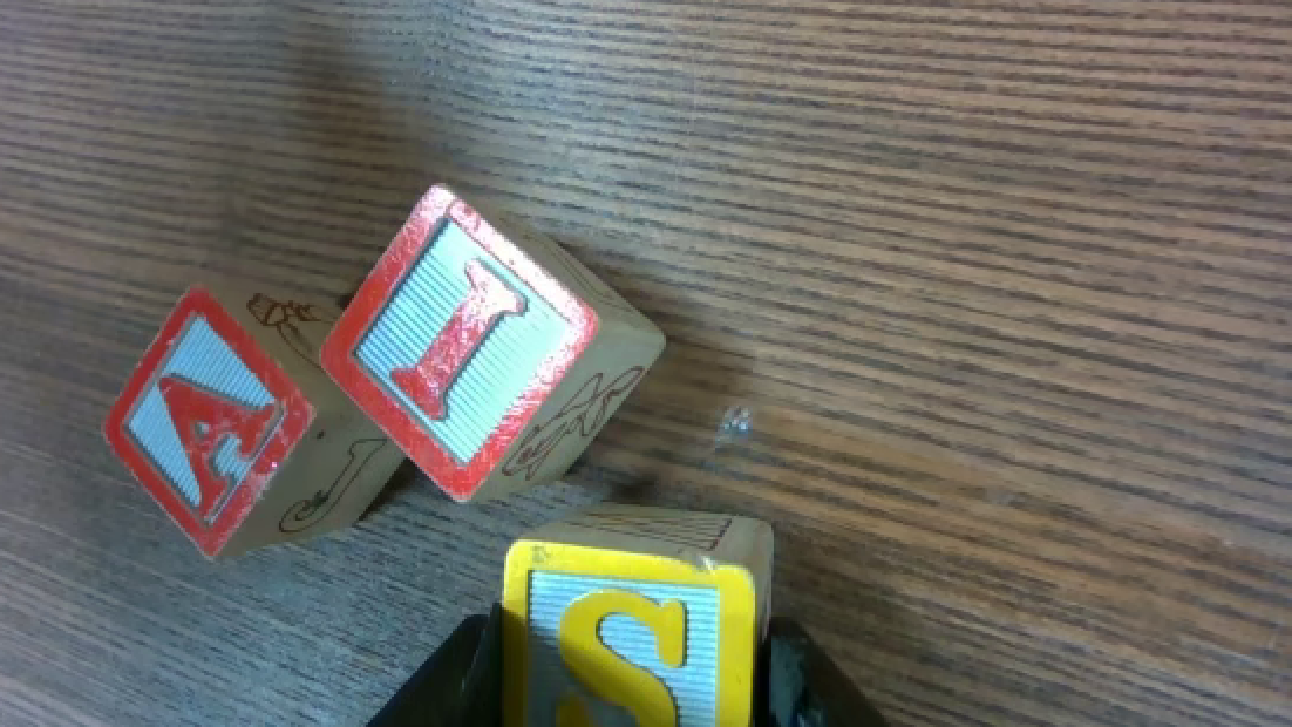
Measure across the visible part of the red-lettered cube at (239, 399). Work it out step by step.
Physical span ≈ 4.3 cm
Endpoints: (168, 319), (350, 524)
Apparent span = √((350 - 168)² + (524 - 319)²) = 274 px
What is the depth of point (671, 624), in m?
0.082
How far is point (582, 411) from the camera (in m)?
0.105
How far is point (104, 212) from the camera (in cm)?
15.5
